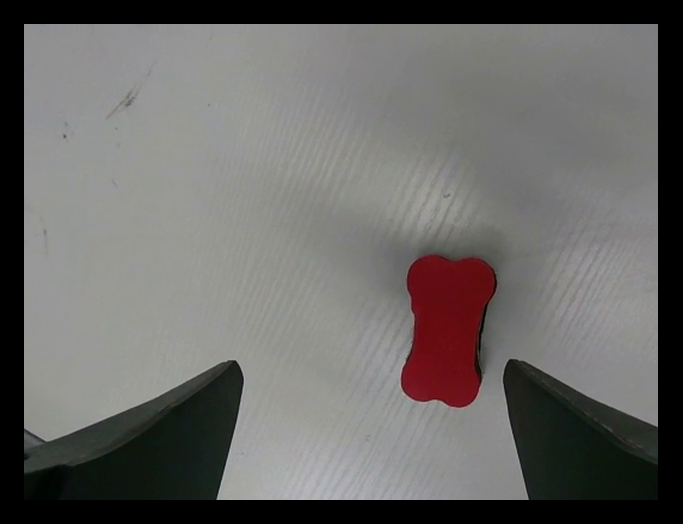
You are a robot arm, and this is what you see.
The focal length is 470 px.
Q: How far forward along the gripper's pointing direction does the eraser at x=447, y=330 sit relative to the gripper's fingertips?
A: around 51 mm
